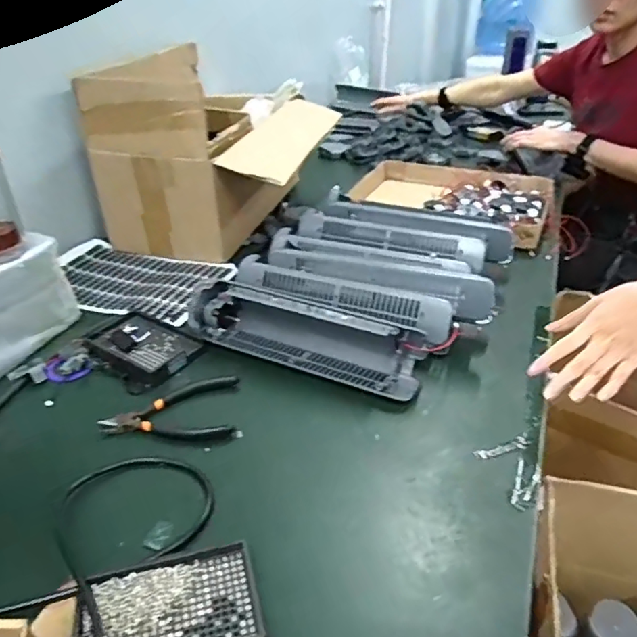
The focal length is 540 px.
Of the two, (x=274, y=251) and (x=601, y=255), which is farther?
(x=601, y=255)

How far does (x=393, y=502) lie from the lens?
512mm

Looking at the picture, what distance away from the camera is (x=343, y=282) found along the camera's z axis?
703 mm

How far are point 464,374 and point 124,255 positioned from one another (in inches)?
23.49

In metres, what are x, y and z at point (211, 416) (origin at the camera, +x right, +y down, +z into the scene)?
(-0.117, 0.108, 0.596)

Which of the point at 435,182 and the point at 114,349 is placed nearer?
the point at 114,349

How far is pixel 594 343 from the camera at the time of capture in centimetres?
56.0

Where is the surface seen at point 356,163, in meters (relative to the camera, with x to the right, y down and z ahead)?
(0.092, -0.374, 1.304)

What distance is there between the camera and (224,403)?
612 mm

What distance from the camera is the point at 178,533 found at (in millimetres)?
478

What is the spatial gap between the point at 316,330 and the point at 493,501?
31.1 centimetres

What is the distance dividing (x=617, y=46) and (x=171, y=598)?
1332 mm

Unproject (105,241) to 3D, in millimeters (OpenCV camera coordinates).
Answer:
(-373, -134, 946)

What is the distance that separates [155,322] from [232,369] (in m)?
0.14

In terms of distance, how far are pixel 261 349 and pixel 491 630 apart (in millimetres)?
401

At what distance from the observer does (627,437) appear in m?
0.88

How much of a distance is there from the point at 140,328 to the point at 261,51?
5.445 ft

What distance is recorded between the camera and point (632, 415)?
2.879 ft

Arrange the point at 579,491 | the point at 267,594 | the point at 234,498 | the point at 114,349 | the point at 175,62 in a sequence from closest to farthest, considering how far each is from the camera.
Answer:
1. the point at 267,594
2. the point at 234,498
3. the point at 114,349
4. the point at 579,491
5. the point at 175,62

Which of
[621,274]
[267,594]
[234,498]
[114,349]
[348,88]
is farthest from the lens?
[348,88]

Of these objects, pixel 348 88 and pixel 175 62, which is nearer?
pixel 175 62

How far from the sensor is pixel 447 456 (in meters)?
0.55

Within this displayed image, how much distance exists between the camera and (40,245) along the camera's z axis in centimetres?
71.0
